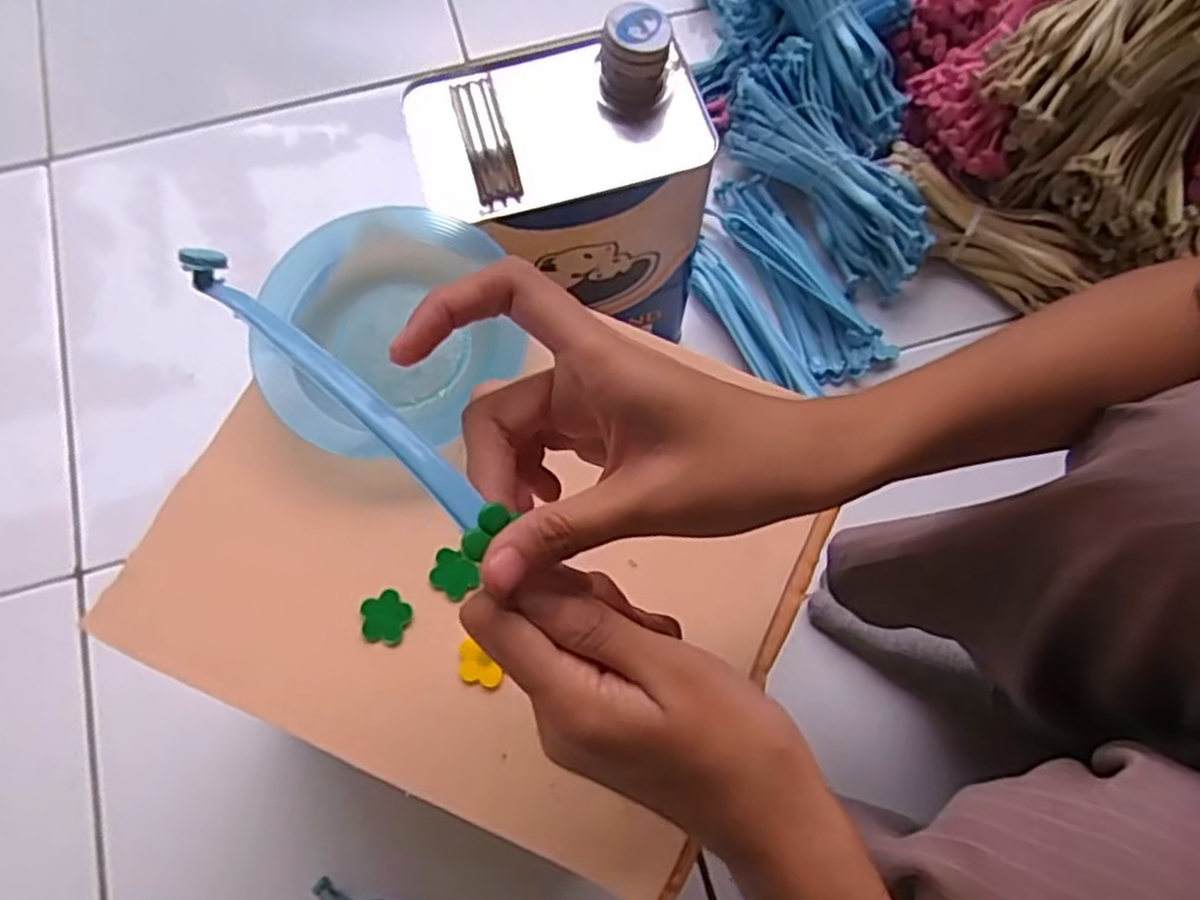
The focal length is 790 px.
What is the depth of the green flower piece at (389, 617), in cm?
35.4
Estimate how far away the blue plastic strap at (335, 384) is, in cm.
22.9
